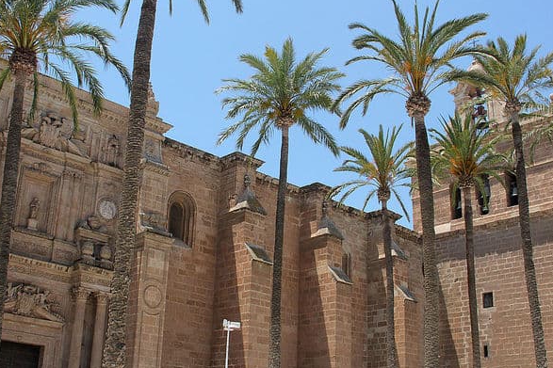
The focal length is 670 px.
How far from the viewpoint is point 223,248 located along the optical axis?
998 inches

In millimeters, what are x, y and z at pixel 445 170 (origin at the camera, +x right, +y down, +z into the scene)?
(6797, -522, 27220)

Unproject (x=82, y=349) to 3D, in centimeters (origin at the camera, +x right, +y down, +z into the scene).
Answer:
(-602, 514, 2045)

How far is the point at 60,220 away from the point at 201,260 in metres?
5.98

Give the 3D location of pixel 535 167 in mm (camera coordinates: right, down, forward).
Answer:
(12257, -789, 32049)

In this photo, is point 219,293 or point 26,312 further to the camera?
point 219,293

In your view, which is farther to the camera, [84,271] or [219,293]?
[219,293]

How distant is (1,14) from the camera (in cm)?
1490

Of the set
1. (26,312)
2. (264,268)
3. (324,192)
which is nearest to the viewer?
(26,312)

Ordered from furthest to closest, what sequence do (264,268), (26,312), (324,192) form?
(324,192) > (264,268) > (26,312)

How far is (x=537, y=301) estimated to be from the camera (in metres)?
20.0

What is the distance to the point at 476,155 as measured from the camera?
2519 centimetres

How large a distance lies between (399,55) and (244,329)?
1081 centimetres

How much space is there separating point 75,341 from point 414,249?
19917 mm

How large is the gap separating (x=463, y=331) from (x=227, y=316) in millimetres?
13563

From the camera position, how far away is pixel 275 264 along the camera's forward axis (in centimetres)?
1918

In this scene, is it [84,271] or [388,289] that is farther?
[388,289]

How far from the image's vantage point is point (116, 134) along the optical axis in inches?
908

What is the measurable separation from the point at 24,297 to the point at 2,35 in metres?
7.99

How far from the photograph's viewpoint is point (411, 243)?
34.9 m

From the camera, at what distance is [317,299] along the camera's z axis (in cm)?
2720

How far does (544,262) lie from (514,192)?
4455mm

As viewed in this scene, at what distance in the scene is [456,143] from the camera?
1004 inches
